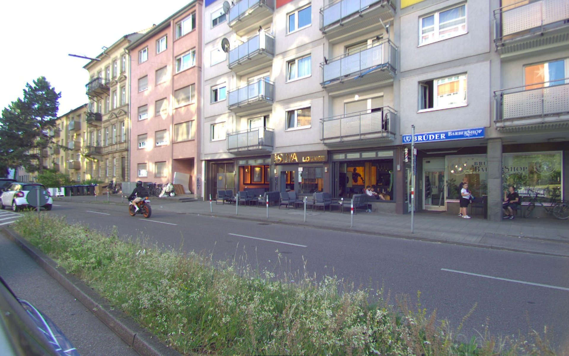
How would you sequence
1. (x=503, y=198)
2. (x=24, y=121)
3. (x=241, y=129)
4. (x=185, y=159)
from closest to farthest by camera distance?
(x=503, y=198)
(x=241, y=129)
(x=185, y=159)
(x=24, y=121)

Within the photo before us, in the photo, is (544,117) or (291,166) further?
(291,166)

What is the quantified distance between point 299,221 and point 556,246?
7.62m

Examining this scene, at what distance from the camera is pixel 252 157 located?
64.4 feet

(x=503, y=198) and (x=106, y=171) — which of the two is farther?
(x=106, y=171)

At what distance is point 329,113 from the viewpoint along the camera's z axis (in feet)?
52.2

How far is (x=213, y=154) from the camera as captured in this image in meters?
22.2

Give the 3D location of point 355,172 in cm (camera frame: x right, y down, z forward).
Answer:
(553, -31, 2169)

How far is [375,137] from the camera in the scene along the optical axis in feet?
42.8

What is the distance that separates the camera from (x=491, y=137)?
11.1 m

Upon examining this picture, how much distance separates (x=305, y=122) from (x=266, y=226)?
10.9 metres

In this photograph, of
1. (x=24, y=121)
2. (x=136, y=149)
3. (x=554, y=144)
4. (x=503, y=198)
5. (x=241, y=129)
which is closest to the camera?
(x=503, y=198)

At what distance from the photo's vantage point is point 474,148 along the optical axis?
13.7m

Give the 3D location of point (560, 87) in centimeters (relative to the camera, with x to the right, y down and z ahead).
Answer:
(885, -275, 932)

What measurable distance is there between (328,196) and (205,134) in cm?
1165

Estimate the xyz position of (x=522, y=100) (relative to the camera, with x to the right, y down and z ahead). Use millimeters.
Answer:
(8144, -2498, 9958)

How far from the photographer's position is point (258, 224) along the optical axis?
40.1 feet

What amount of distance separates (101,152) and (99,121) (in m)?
3.90

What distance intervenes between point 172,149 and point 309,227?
60.8 feet

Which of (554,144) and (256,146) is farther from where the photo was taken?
(256,146)

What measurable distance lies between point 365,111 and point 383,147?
7.48ft

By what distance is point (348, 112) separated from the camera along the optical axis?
15652mm

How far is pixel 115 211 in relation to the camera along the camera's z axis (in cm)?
1717
